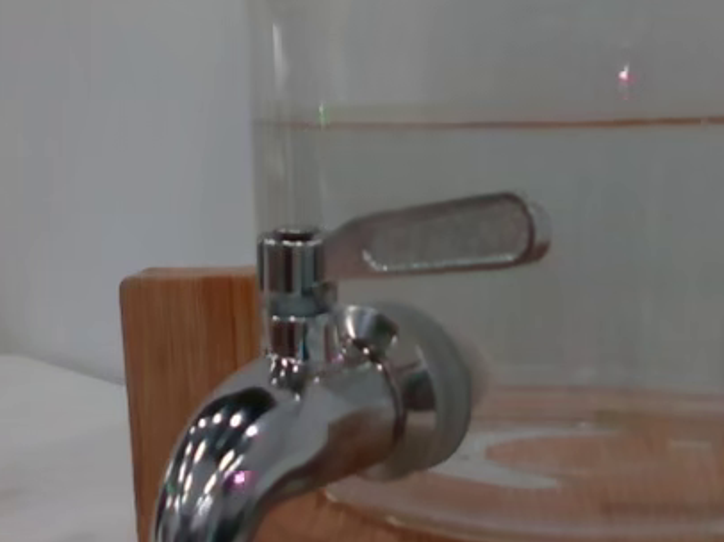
1. I need to know: is pixel [353, 539] nearer the camera than the faucet near [287, 439] is?
[1] No
[2] Yes
1
2. I need to know: is pixel [364, 330] nearer the camera than pixel [132, 59] is?
[1] No
[2] Yes
2
3. What's the depth of pixel [682, 279] in this frame?
[1] 114 mm
[2] 198 mm
2
